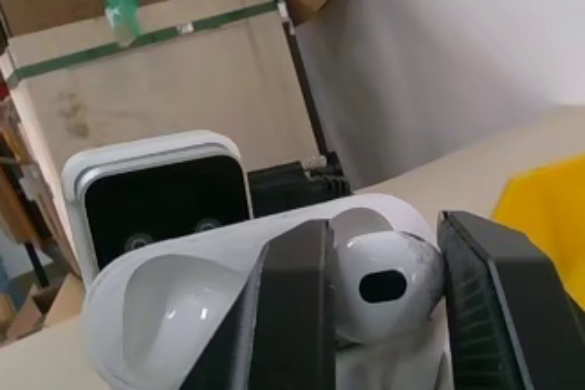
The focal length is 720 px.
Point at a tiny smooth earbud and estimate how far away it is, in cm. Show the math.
Location: (383, 287)
Edges: (390, 232), (390, 334)
Size in pixels = 334 − 232 = 102 px
True size ≈ 1.3 cm
Distance from the camera = focal length × true size ÷ size in pixels = 720 × 1.3 ÷ 102 = 9.2 cm
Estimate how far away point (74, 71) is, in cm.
97.3
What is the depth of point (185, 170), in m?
0.198
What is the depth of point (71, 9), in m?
0.992
